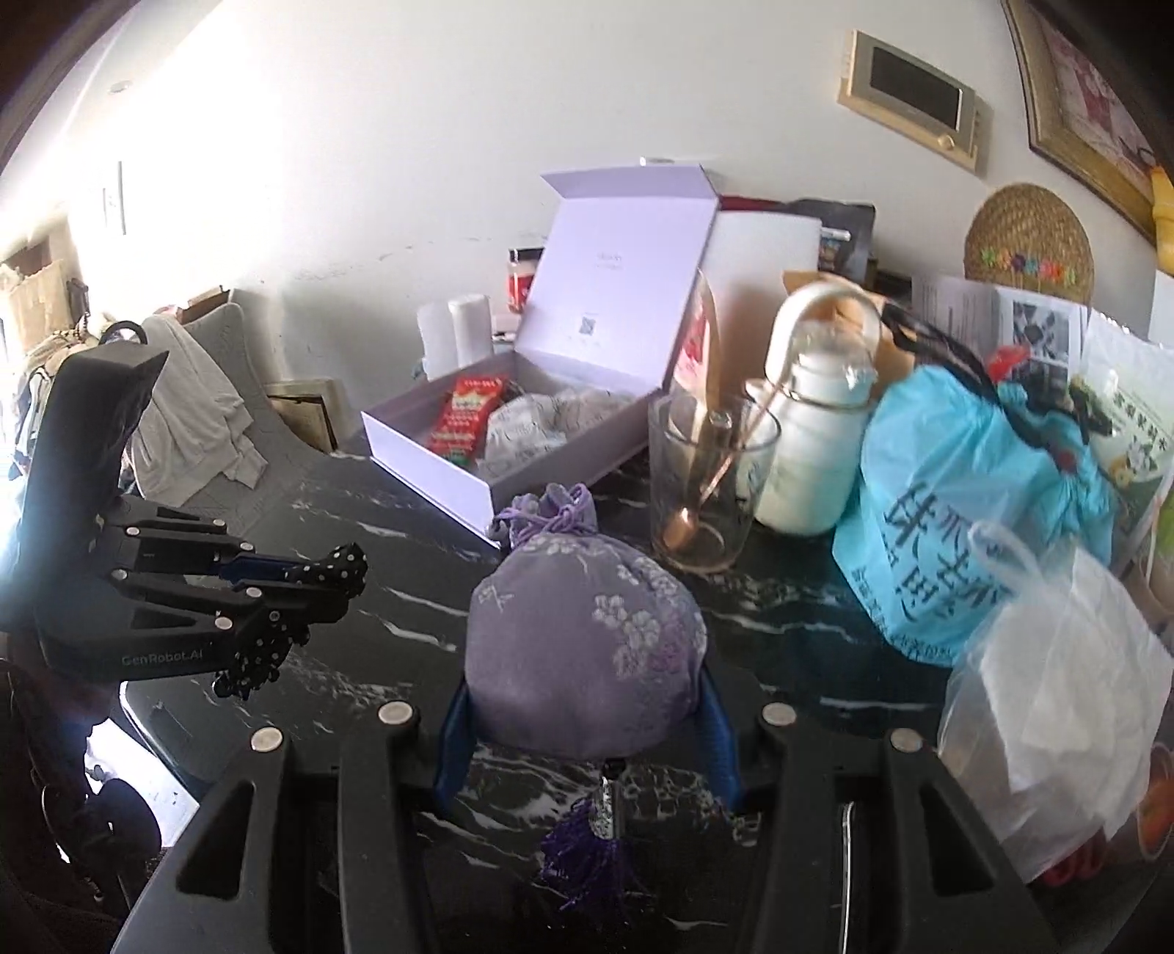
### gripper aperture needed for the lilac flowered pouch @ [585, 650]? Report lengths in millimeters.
~55 mm.

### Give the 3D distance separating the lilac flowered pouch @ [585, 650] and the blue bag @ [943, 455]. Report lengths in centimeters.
~23.5 cm.

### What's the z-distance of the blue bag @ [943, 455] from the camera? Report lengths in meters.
~0.192 m.

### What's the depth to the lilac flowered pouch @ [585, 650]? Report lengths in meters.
~0.087 m.

